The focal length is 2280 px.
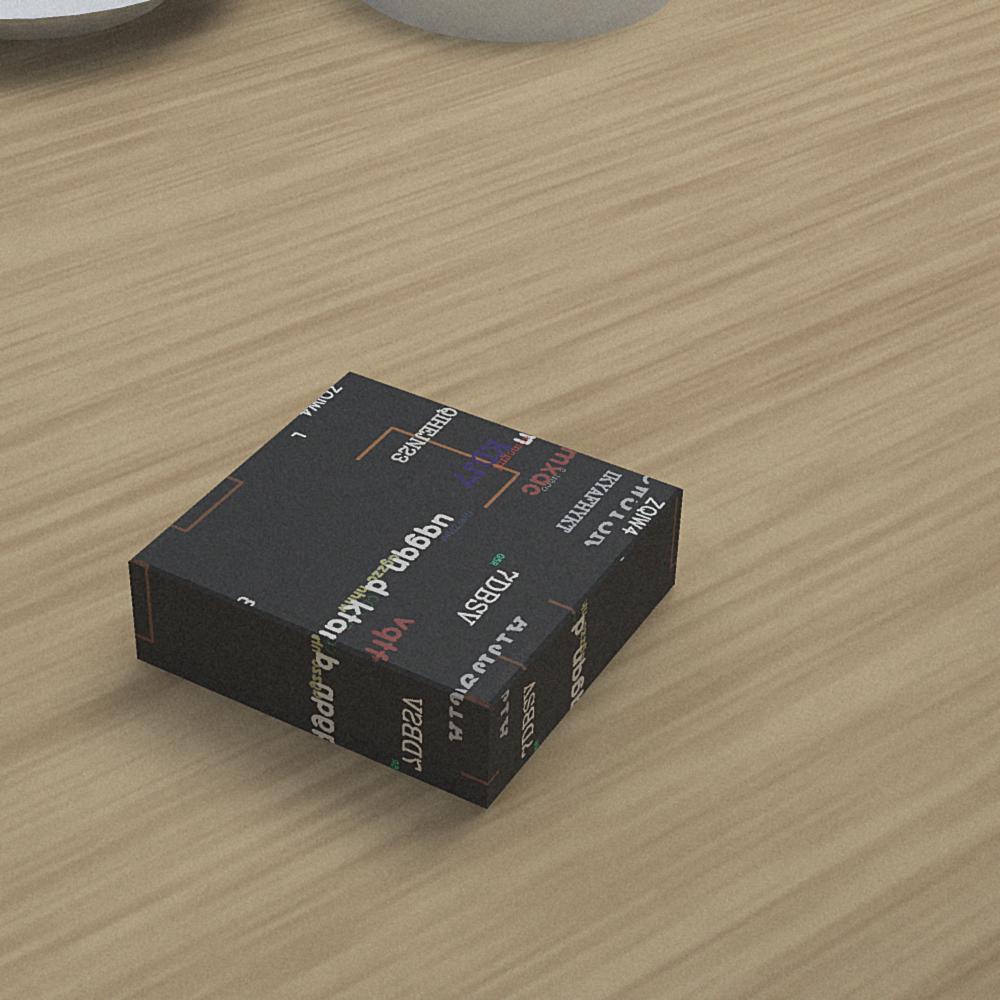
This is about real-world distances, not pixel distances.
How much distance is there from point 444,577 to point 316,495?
0.037 m

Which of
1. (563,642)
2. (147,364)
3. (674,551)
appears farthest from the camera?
(147,364)

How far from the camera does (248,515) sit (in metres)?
0.461

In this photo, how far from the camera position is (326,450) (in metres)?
0.480

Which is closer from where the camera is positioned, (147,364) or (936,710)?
(936,710)

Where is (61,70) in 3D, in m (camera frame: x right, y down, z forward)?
(-0.130, -0.128, 0.677)

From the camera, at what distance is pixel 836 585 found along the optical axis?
0.491 metres

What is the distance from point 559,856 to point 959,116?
32.6 cm

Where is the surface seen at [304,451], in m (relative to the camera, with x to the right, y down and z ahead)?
(-0.041, -0.010, 0.480)

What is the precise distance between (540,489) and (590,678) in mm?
41

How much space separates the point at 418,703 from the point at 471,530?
0.046 metres

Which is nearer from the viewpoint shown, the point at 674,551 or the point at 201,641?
the point at 201,641

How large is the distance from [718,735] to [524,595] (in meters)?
0.049

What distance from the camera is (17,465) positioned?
51.8 cm

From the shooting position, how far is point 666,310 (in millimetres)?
578

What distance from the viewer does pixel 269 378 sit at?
549 millimetres

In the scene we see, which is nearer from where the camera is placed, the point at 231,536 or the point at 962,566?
the point at 231,536

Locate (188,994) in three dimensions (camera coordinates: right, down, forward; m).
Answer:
(-0.054, 0.086, 0.396)

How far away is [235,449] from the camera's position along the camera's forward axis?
1.724 feet

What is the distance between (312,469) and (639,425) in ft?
0.315

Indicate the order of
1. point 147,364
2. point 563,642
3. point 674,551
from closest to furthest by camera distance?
1. point 563,642
2. point 674,551
3. point 147,364

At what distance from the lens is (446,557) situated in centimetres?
45.2

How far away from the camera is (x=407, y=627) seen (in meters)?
0.435
